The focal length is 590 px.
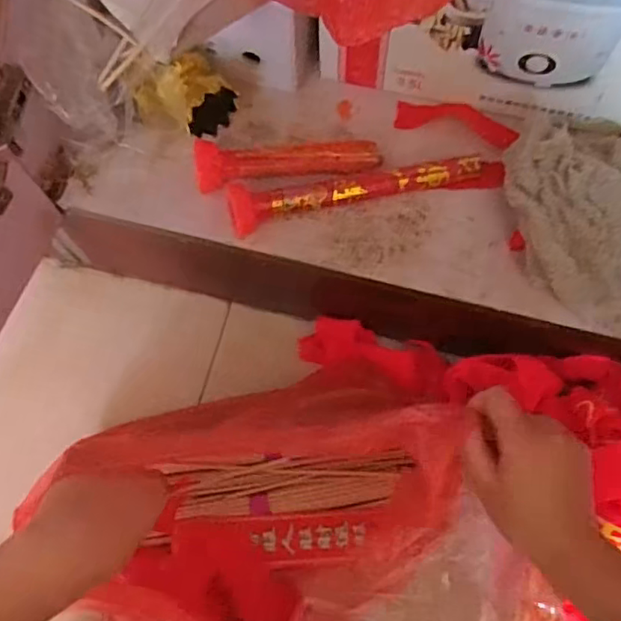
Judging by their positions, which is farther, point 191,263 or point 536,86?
point 191,263

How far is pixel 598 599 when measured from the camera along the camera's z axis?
13.34 inches

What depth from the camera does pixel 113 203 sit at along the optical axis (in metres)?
0.489

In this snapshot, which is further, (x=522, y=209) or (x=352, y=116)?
(x=352, y=116)

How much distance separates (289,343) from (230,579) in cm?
22.4

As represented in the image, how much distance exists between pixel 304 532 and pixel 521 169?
342 mm

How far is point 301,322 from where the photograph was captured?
604mm

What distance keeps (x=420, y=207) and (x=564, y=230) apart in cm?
11.0

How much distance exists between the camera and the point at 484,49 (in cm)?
45.1

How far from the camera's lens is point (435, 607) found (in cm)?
46.8

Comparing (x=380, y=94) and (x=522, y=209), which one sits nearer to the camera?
(x=522, y=209)

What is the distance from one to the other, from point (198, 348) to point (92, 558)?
275 mm

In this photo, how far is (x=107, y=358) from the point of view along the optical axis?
0.581m

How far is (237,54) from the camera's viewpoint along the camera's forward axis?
49.0cm

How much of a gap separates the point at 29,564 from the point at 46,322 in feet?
1.013

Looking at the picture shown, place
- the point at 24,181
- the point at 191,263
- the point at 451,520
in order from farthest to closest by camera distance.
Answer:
1. the point at 191,263
2. the point at 451,520
3. the point at 24,181

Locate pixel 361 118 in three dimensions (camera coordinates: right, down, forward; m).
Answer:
(0.044, -0.165, 0.511)

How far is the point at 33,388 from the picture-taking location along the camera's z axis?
56.0 cm

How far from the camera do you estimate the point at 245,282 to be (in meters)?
0.597

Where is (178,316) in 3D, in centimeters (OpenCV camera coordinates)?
(-13.3, 0.6, 59.6)

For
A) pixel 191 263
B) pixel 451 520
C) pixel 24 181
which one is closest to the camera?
pixel 24 181

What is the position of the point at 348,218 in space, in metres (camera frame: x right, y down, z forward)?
(0.030, -0.073, 0.475)

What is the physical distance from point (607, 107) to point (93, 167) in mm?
418
